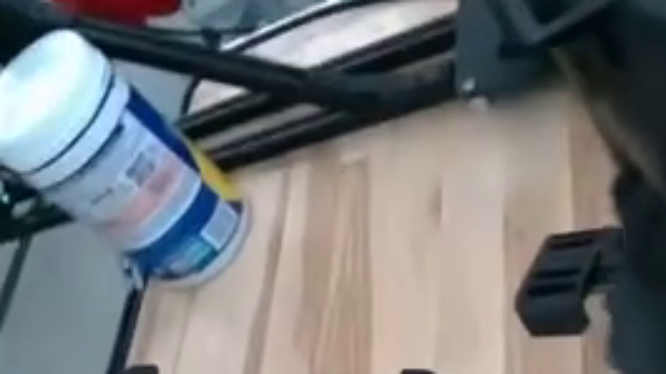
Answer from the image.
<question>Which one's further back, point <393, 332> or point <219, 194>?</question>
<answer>My answer is point <219, 194>.</answer>
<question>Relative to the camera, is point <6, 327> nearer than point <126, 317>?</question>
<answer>No</answer>
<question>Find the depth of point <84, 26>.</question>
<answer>I'd estimate 61.9 centimetres.</answer>
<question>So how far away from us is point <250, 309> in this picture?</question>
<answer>Around 62.6 centimetres.</answer>
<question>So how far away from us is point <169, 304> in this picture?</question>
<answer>Close to 67.6 centimetres.</answer>
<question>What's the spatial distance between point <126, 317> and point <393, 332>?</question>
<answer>Roughly 26.6 centimetres in a straight line.</answer>
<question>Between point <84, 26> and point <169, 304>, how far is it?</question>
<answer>Estimated: 23.7 centimetres.</answer>
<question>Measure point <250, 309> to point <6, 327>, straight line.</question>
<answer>Somewhere around 203.2 centimetres.</answer>
